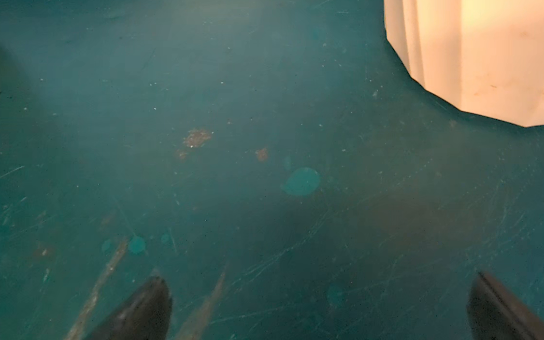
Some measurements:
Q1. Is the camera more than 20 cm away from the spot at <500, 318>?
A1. No.

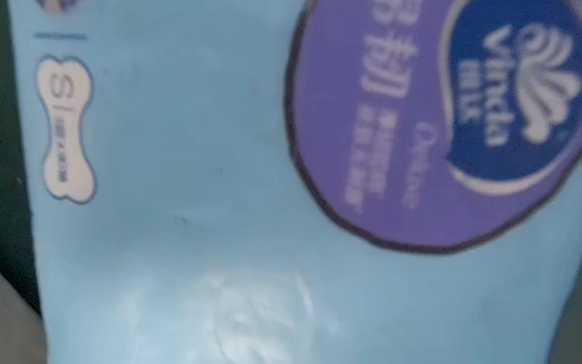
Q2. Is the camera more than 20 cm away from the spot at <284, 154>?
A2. No.

